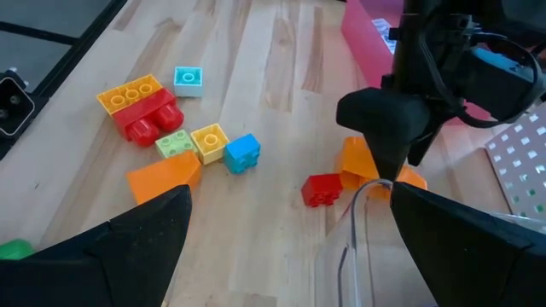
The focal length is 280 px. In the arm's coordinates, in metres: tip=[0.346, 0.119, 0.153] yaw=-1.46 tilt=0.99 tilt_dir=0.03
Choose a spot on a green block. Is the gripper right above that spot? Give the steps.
Green block: pixel (173, 144)
Going straight down, the gripper lands at: (261, 283)
Gap right in the image ≈ -0.094 m
Gap up in the image ≈ 0.121 m
Image right, in the arm's axes = (cos(yaw), sin(yaw)) = (cos(-1.46), sin(-1.46)) = (0.111, -0.994)
Image up, in the arm's axes = (-sin(yaw), cos(yaw)) = (0.994, 0.111)
Move = gap right × image right + gap up × image up = -0.094 × (0.111, -0.994) + 0.121 × (0.994, 0.111) = (0.110, 0.107) m
Goal = tip + move = (0.346, 0.119) + (0.110, 0.107) = (0.456, 0.226) m
Length of the move = √(0.110² + 0.107²) = 0.153 m
Lined up (within 0.02 m)? 0.153 ≥ 0.02, so no
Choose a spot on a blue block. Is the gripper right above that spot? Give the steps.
Blue block: pixel (241, 152)
Going straight down, the gripper lands at: (261, 283)
Gap right in the image ≈ -0.026 m
Gap up in the image ≈ 0.114 m
Image right, in the arm's axes = (cos(yaw), sin(yaw)) = (cos(-1.46), sin(-1.46)) = (0.111, -0.994)
Image up, in the arm's axes = (-sin(yaw), cos(yaw)) = (0.994, 0.111)
Move = gap right × image right + gap up × image up = -0.026 × (0.111, -0.994) + 0.114 × (0.994, 0.111) = (0.110, 0.038) m
Goal = tip + move = (0.346, 0.119) + (0.110, 0.038) = (0.456, 0.157) m
Length of the move = √(0.110² + 0.038²) = 0.116 m
Lined up (within 0.02 m)? 0.116 ≥ 0.02, so no
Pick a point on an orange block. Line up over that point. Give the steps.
Orange block: pixel (175, 171)
Going straight down, the gripper lands at: (261, 283)
Gap right in the image ≈ -0.084 m
Gap up in the image ≈ 0.085 m
Image right, in the arm's axes = (cos(yaw), sin(yaw)) = (cos(-1.46), sin(-1.46)) = (0.111, -0.994)
Image up, in the arm's axes = (-sin(yaw), cos(yaw)) = (0.994, 0.111)
Move = gap right × image right + gap up × image up = -0.084 × (0.111, -0.994) + 0.085 × (0.994, 0.111) = (0.075, 0.093) m
Goal = tip + move = (0.346, 0.119) + (0.075, 0.093) = (0.421, 0.212) m
Length of the move = √(0.075² + 0.093²) = 0.119 m
Lined up before moving (within 0.02 m)? 0.119 ≥ 0.02, so no
